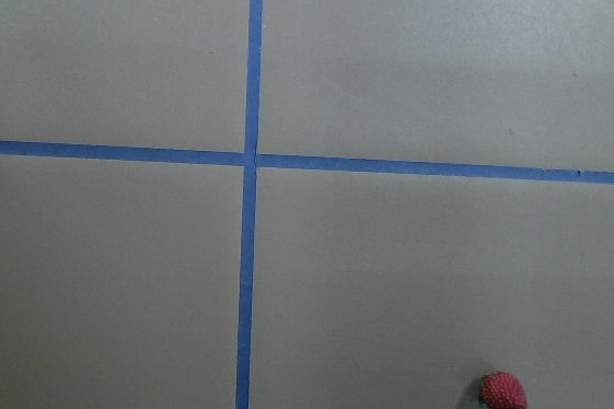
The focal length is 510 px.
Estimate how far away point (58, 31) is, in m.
0.37
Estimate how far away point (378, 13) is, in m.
0.39
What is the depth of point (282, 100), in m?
0.39
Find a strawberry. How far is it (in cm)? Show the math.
Pixel: (502, 395)
Opposite edges: (481, 397), (523, 389)
Apparent size = √((523 − 481)² + (397 − 389)²) = 43 px
Actual size ≈ 3.0 cm
Depth = focal length × actual size ÷ apparent size = 510 × 3.0 ÷ 43 = 35.6 cm
